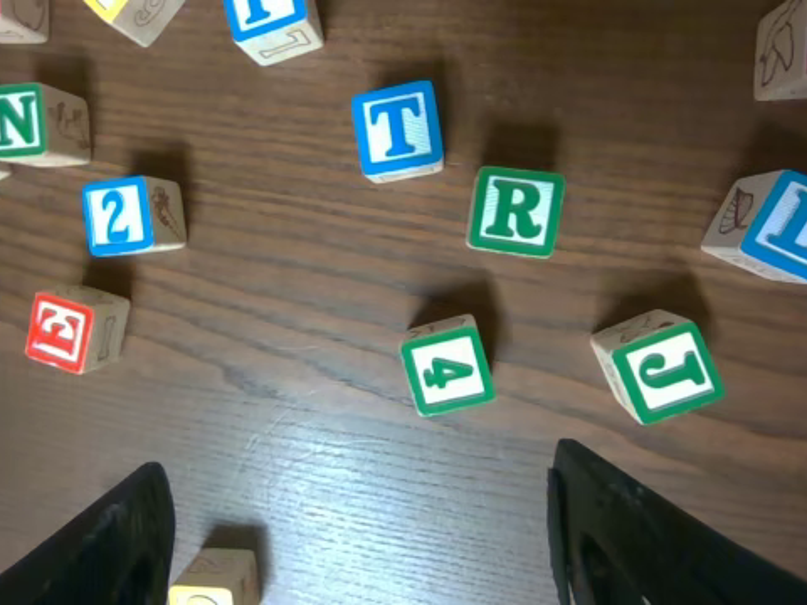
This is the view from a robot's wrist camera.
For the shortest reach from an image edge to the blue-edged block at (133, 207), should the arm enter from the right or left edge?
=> Left.
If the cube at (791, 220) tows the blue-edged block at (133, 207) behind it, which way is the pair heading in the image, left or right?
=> Right.
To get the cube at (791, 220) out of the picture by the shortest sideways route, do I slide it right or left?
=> Right.
